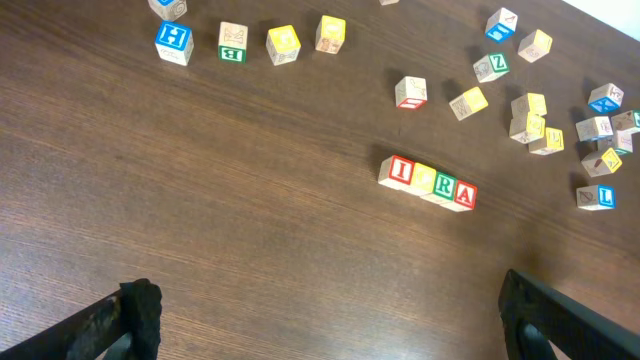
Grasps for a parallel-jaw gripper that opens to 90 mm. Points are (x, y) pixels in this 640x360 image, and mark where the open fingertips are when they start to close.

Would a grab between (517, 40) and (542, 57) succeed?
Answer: Yes

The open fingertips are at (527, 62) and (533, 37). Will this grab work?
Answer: Yes

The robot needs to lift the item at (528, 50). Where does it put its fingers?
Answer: [[518, 32], [540, 67]]

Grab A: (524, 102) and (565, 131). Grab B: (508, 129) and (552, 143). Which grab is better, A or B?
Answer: B

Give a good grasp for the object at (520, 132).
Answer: [[518, 93], [520, 147]]

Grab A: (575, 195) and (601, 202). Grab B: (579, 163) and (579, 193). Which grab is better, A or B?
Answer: A

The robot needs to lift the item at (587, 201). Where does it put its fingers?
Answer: [[589, 184], [589, 214]]

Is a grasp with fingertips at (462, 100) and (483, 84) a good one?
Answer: No

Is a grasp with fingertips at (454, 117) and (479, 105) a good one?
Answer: Yes

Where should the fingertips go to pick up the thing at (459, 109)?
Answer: [[445, 85], [473, 131]]

